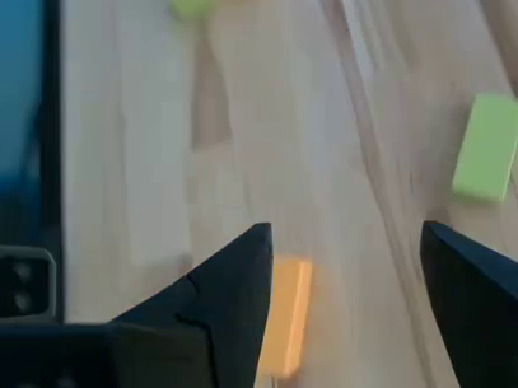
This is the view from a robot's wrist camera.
Looking at the frame, which way is the orange block near (284, 313) from the yellow-green block near (489, 146), up or down?
Down.
Relative to the orange block near (284, 313), is the gripper on the right or the left in this photo?
Right.
Suppose the gripper doesn't move. Would the yellow-green block near (489, 146) need to move left to come in line with it? Yes or no?
Yes.
Would a 0.2 m advance along the gripper axis leave the fingertips short of the level of the yellow-green block near (489, 146)? Yes or no?
No.
